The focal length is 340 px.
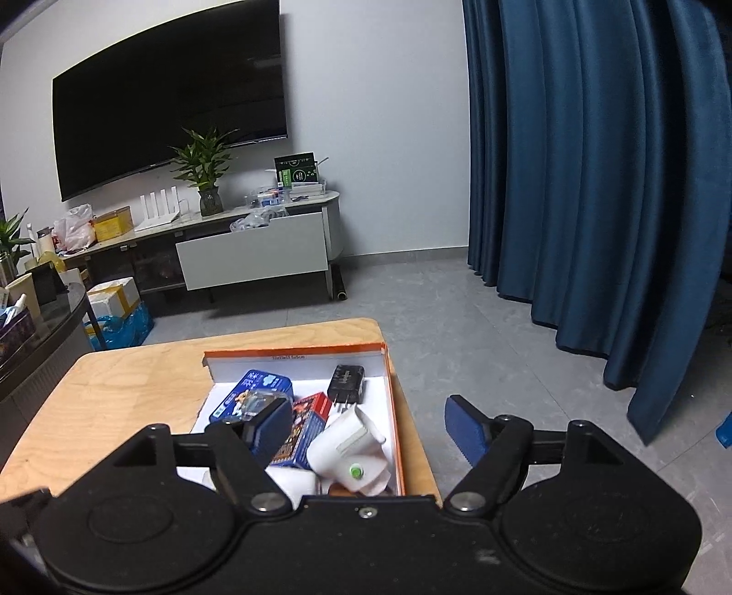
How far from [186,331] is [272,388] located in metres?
1.236

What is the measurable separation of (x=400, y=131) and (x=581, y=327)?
1240mm

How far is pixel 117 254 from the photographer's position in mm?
1280

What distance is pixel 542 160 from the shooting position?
1092 mm

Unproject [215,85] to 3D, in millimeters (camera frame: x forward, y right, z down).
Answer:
(1236, -738, -1139)

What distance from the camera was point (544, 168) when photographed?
3.616ft

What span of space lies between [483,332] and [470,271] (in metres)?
0.616

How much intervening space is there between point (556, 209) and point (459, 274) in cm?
74.5

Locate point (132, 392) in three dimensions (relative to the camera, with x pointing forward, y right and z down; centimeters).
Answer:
(40.0, -33.9, 10.2)

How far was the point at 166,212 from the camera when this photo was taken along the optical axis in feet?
4.906

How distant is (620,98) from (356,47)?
1.249m

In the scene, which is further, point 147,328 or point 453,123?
point 453,123

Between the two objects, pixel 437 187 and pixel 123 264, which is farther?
pixel 437 187

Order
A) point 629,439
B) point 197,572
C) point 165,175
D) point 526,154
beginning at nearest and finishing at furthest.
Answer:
point 197,572 < point 629,439 < point 526,154 < point 165,175

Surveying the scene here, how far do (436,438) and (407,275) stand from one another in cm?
107.8

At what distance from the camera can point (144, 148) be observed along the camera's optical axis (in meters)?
1.311

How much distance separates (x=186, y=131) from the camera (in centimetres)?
131.2

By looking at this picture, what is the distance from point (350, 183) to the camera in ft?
5.389

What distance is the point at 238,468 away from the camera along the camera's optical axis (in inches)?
2.64

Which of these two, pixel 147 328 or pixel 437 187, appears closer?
pixel 147 328

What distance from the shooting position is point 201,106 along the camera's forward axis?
4.185 ft

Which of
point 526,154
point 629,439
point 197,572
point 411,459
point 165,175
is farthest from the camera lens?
point 165,175

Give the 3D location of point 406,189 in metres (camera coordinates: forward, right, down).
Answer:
(1.684, 0.199, -0.687)
